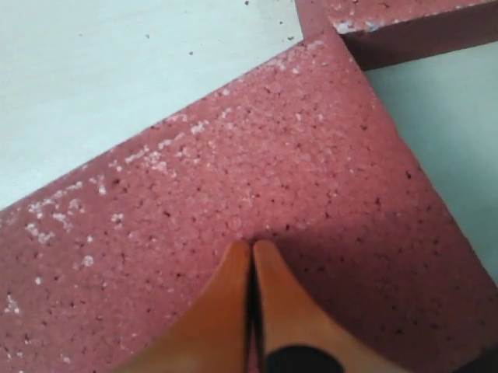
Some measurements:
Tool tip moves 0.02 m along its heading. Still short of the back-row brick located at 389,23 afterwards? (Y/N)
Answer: Y
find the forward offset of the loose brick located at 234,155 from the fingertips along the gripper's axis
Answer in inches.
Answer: 0.8
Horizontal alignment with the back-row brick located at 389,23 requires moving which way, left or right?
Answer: right
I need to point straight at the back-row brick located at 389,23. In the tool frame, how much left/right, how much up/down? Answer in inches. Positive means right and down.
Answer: [1.9, -2.8]
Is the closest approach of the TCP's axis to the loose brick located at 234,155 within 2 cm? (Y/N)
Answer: N
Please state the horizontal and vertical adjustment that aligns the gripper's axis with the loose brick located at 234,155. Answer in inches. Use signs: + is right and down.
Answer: [-0.2, -1.2]
